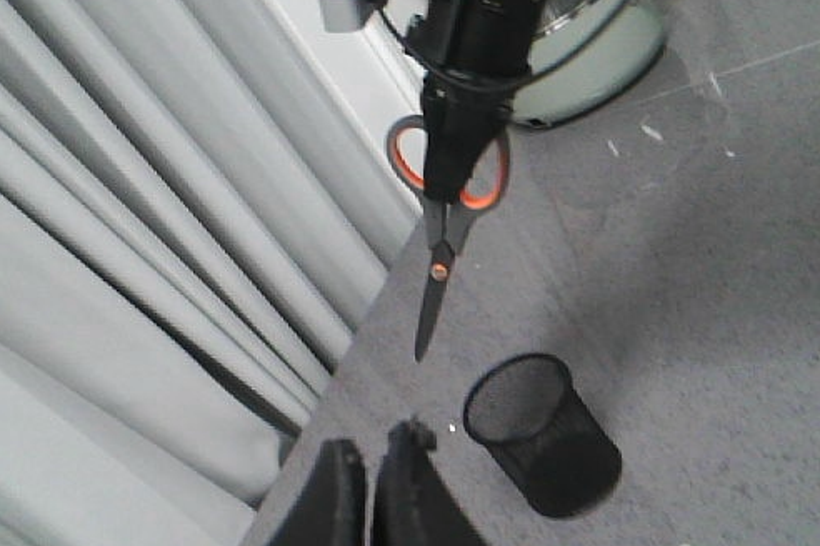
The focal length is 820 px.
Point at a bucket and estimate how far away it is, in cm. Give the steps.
Pixel: (545, 435)
Endpoints: (490, 371), (604, 497)
Span in the image = √((604 - 490)² + (497 - 371)²) = 170 px
Real span ≈ 12.5 cm
Depth = focal length × real span / span in the image = 820 × 12.5 / 170 = 60.3 cm
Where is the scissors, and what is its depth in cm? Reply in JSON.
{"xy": [435, 267], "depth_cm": 55.2}
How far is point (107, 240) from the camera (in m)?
0.776
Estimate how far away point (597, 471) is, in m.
0.622
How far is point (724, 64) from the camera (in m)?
1.011
